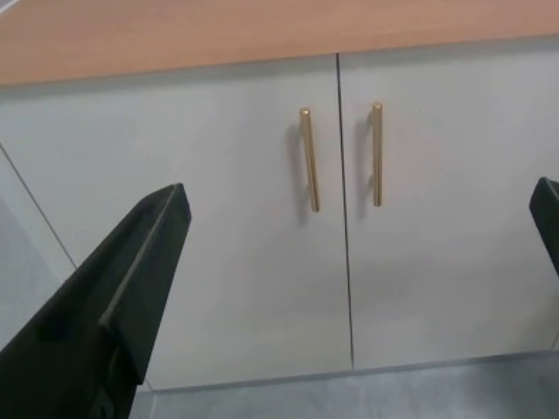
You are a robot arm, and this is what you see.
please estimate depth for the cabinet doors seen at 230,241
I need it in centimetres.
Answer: Approximately 67.8 centimetres
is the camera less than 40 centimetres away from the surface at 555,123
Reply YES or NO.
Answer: NO
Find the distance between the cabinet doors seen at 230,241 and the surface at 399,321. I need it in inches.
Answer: Approximately 14.2 inches
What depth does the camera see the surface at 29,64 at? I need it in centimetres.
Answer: Approximately 50.4 centimetres
